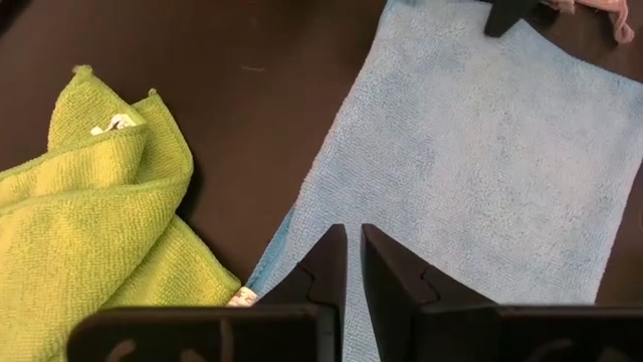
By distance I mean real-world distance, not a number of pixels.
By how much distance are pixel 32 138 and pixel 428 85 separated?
10.26 inches

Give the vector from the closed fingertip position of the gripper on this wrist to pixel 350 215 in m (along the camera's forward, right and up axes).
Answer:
(0.089, 0.006, 0.000)

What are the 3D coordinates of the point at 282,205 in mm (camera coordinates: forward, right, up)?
(204, -26, -13)

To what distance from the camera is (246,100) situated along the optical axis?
216mm

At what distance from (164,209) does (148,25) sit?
137mm

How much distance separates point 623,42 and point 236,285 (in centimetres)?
32.1

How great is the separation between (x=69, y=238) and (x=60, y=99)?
8.6 centimetres

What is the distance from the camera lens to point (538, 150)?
218 millimetres

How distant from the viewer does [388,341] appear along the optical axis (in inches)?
3.01

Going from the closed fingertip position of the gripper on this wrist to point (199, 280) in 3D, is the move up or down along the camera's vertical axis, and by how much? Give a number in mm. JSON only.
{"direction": "down", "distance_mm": 34}

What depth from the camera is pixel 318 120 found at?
216 mm

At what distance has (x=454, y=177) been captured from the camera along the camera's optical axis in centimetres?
21.0

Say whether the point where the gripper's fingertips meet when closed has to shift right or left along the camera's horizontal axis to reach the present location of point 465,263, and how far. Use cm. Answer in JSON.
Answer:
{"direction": "right", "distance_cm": 7.7}

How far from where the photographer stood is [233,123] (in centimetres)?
21.3

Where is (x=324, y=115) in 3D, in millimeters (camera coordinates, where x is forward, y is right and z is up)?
(217, 0, 46)

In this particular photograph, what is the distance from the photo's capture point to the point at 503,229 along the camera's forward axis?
20.5 cm

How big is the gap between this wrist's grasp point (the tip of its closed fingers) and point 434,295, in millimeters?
50

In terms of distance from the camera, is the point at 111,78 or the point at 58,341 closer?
the point at 58,341

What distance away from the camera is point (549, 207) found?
210mm

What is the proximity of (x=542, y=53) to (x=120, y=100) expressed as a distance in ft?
0.947

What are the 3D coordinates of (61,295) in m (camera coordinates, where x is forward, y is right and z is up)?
(0.158, -0.129, -0.055)

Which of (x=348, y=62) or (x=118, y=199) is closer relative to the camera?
(x=118, y=199)

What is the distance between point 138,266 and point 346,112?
0.503ft

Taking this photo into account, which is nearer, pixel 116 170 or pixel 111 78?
pixel 116 170

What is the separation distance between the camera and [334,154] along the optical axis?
0.678 ft
